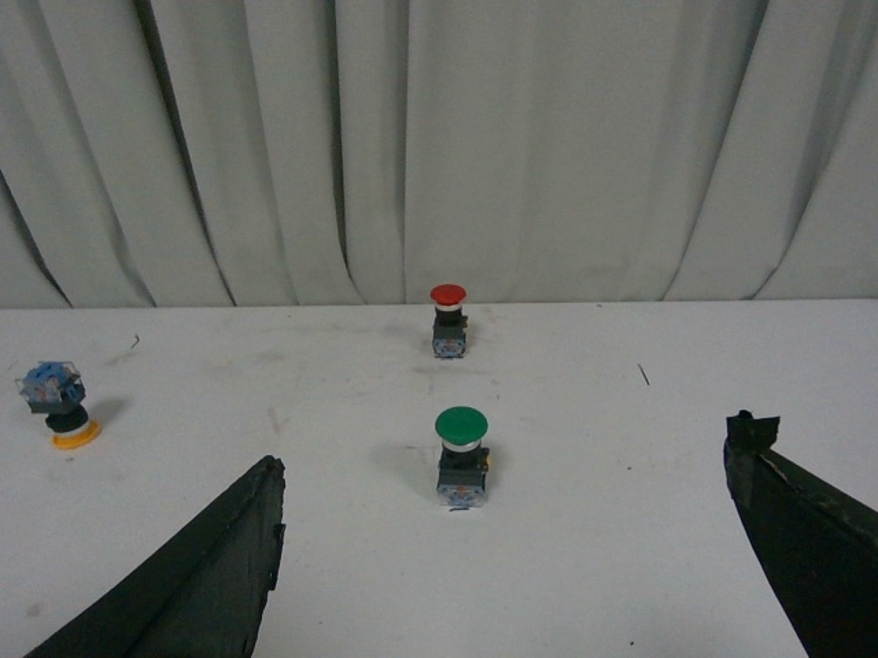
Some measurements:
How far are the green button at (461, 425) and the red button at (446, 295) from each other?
210 millimeters
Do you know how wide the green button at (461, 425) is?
38 millimeters
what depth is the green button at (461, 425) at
396 millimeters
